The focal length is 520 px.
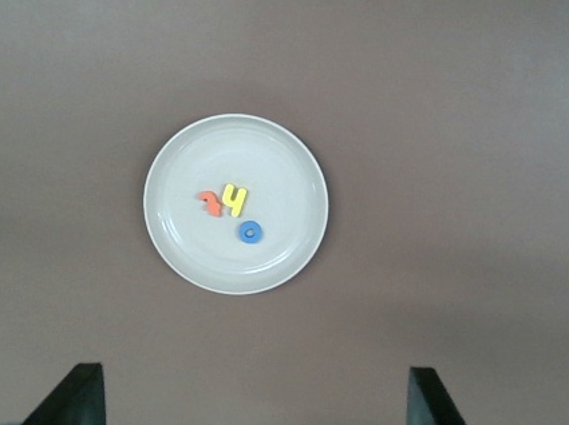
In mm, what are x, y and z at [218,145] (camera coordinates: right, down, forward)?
(-71, -74, 565)

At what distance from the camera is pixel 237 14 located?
54.0 centimetres

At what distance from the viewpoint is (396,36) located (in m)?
0.540

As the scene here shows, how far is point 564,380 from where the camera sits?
617 mm

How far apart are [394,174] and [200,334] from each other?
29.3 centimetres

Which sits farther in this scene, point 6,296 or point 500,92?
point 6,296

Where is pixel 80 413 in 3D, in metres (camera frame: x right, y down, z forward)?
(-0.053, 0.052, 0.137)

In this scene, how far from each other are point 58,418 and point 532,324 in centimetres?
59.5

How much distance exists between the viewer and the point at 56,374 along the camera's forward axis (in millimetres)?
637

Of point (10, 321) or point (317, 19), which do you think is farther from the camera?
point (10, 321)

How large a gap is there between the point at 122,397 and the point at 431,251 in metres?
0.410

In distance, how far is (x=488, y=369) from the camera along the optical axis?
0.616 meters

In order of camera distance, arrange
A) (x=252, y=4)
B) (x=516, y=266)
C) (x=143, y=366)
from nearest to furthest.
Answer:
(x=252, y=4)
(x=516, y=266)
(x=143, y=366)

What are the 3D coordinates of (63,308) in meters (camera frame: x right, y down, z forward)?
(-0.260, 0.113, 0.619)

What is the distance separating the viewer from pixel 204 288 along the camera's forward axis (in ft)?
1.923

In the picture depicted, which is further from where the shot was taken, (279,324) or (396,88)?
(279,324)

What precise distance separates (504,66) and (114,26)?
41.9cm

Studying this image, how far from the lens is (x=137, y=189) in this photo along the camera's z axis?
585 mm

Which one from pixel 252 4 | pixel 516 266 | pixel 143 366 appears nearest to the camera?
pixel 252 4

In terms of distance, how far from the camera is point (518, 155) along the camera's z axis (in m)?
0.562

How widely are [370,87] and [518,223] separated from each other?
228mm

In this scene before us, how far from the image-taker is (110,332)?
24.53 inches

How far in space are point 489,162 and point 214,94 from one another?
310 millimetres
